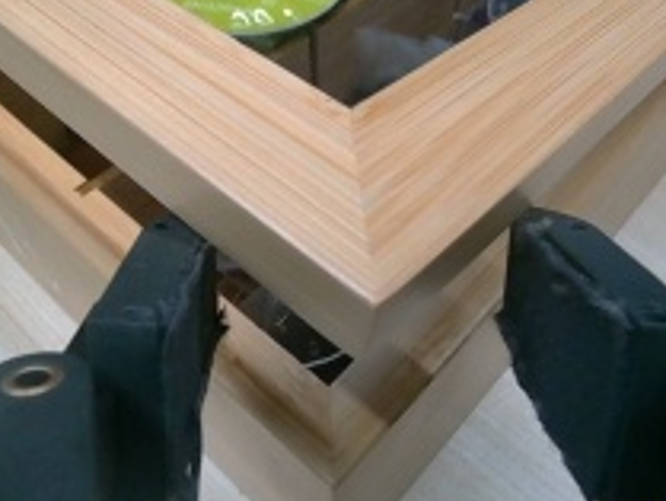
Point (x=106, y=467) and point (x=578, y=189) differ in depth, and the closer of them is point (x=106, y=467).
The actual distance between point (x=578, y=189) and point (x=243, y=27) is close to 0.086 m.
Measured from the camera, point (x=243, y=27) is 0.165 m away.
